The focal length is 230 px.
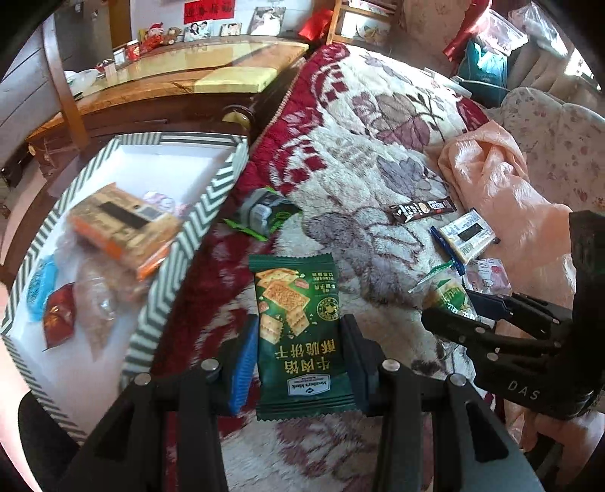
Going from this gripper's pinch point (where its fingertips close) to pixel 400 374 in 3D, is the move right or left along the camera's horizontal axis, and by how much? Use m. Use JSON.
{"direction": "right", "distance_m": 0.036}

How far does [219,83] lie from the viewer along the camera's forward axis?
1.241ft

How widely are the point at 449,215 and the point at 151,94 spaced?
27.64 inches

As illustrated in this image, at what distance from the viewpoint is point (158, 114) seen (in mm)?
461

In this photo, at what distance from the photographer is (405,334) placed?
7.37 inches

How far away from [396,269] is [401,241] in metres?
0.038

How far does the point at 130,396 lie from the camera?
5.2 cm

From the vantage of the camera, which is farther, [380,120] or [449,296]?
[380,120]

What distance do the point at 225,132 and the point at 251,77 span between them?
263 millimetres

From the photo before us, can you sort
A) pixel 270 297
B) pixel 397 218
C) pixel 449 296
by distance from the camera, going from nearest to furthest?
pixel 270 297 < pixel 449 296 < pixel 397 218

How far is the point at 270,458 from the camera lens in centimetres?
12.6

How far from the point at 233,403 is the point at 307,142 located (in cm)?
32.7

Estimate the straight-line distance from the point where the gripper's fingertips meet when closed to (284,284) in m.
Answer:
0.024

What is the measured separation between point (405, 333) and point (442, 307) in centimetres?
5.8

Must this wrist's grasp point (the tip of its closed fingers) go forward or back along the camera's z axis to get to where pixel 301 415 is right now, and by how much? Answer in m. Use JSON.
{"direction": "back", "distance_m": 0.036}

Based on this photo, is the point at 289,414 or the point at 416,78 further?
the point at 416,78

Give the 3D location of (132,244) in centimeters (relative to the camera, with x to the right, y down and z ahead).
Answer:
(-11.3, -1.1, 12.7)

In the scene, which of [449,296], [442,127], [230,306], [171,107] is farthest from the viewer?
[171,107]

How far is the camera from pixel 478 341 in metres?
0.100

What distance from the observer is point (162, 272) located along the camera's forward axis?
5.39 inches

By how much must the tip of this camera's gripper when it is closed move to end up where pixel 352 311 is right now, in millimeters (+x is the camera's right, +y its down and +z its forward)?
(46, 8, 61)

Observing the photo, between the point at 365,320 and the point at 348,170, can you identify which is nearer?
the point at 365,320

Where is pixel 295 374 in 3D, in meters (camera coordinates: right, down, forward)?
(-0.002, 0.055, 0.103)

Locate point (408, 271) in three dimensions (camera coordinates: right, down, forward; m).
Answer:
(0.110, 0.010, 0.214)

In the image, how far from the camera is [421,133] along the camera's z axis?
36.5cm

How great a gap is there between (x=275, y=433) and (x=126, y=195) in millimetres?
232

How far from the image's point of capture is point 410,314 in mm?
197
